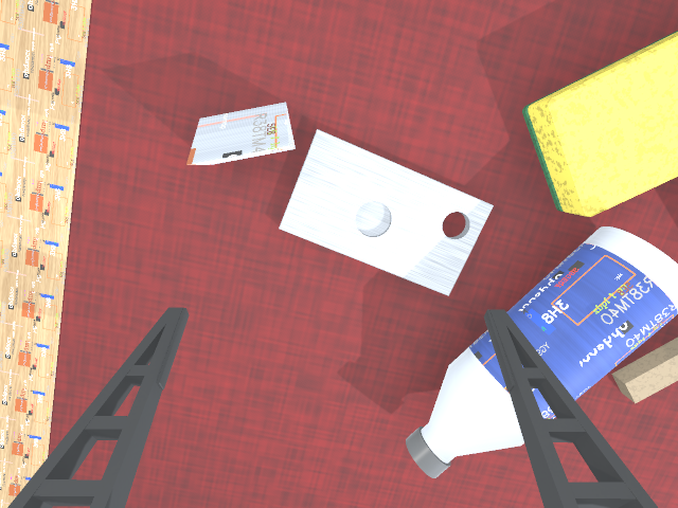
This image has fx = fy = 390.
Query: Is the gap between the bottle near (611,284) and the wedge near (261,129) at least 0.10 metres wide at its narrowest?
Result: Yes
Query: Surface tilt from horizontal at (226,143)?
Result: 58 degrees
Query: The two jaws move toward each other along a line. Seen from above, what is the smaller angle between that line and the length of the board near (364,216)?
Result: 22 degrees
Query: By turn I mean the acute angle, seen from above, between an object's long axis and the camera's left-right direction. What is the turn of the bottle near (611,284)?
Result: 46 degrees
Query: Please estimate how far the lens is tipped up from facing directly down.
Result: 13 degrees
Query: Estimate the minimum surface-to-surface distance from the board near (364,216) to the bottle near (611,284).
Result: 0.03 metres
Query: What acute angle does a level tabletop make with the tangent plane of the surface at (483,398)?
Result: 42 degrees
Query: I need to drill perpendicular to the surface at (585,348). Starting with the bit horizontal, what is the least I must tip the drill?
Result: 76 degrees
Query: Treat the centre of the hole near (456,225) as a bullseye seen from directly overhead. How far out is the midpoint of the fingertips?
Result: 0.08 metres
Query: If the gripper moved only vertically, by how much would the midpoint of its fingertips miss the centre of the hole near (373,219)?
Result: 0.03 metres
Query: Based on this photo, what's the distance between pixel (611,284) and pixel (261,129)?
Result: 0.22 metres
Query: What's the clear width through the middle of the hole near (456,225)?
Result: 0.02 metres
